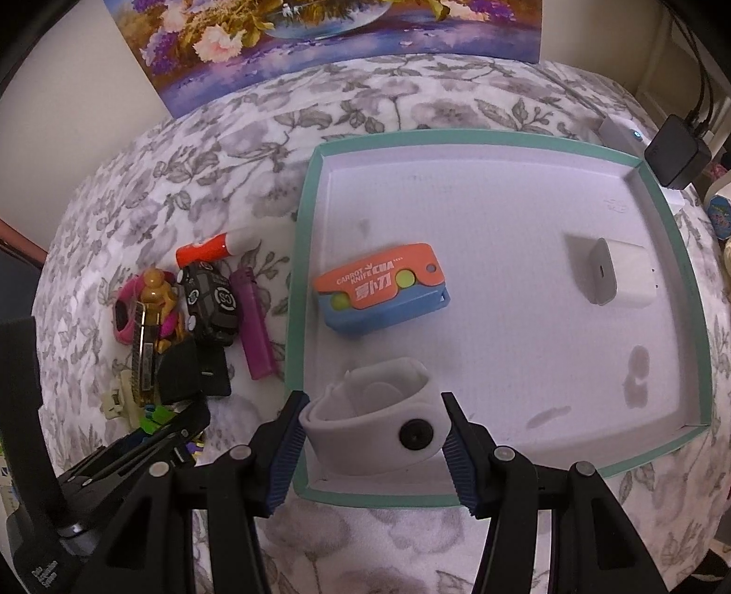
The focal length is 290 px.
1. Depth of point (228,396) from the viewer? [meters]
Approximately 0.177 meters.
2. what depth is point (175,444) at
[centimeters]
Maybe 11.0 centimeters.
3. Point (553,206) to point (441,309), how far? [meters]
That's roughly 0.123 meters.
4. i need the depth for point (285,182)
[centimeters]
The camera is 22.8 centimeters from point (285,182).
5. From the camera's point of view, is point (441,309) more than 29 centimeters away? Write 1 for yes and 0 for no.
0
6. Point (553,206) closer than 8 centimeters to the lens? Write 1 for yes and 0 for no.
0
